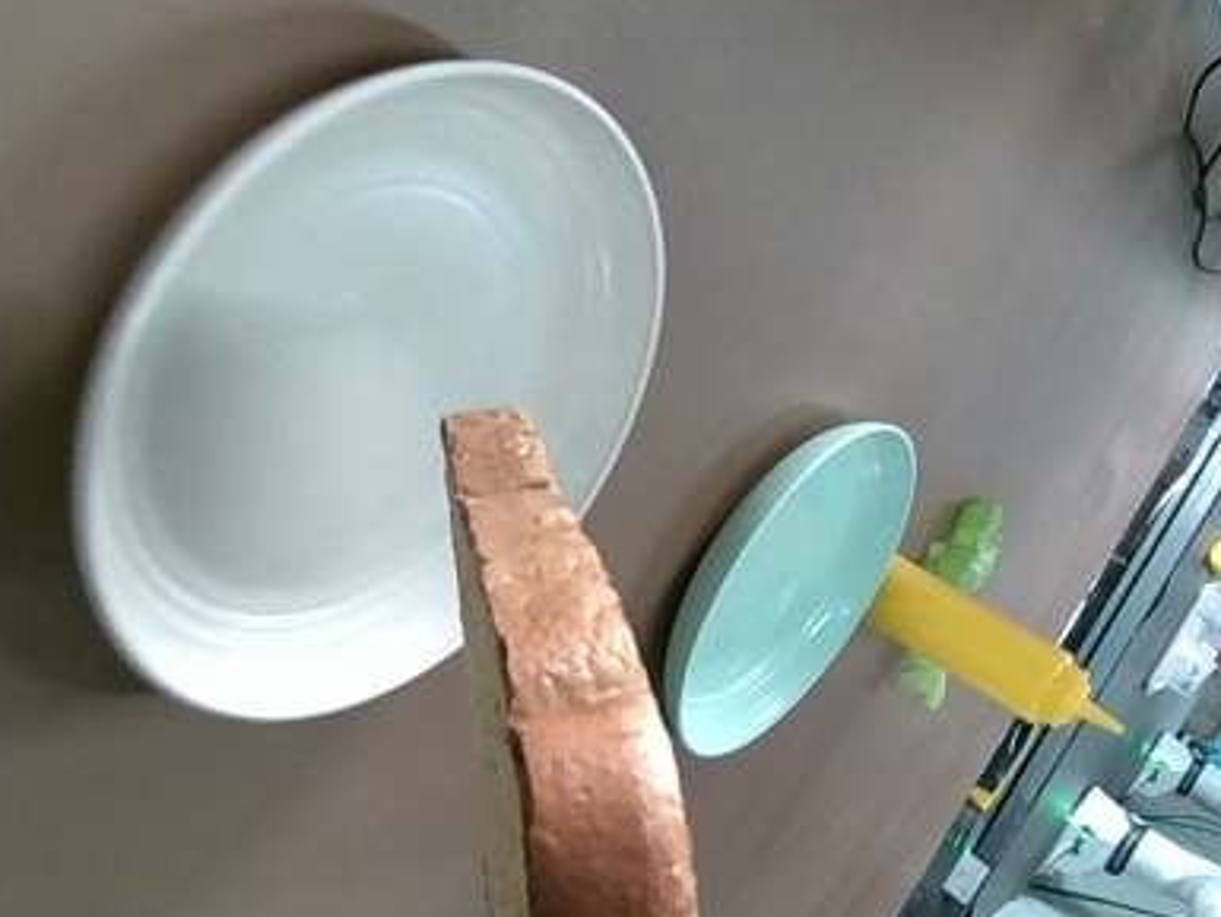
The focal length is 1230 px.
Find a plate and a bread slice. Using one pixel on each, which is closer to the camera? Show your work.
Plate: pixel (436, 242), depth ≈ 33.9 cm
Bread slice: pixel (591, 845), depth ≈ 13.1 cm
Comparison: 13.1 < 33.9
Closer to the camera: bread slice
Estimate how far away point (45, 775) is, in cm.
33.7
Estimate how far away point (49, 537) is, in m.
0.300
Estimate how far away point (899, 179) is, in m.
0.555
